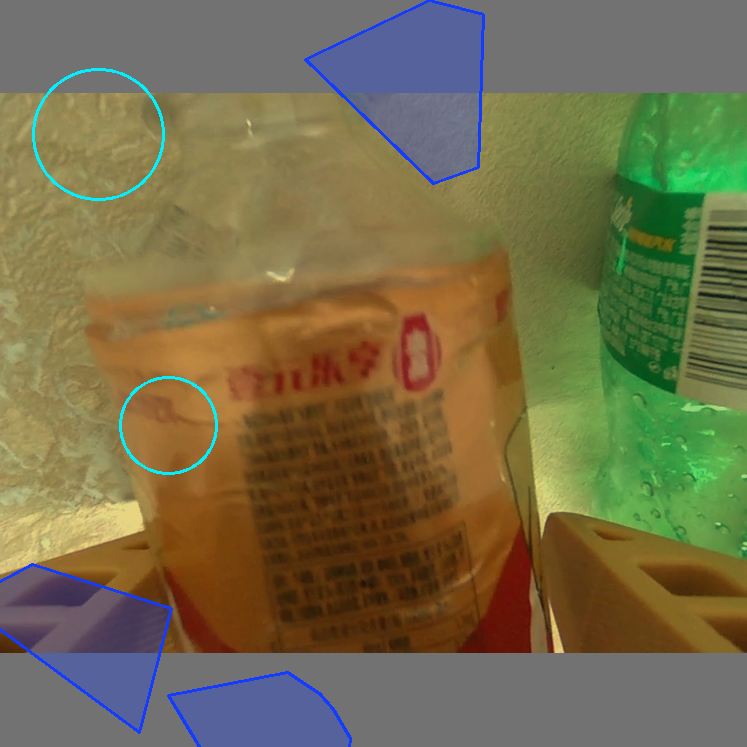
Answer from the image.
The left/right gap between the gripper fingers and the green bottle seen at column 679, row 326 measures 46 millimetres right.
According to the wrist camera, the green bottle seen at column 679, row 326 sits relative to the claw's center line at 48 millimetres up.
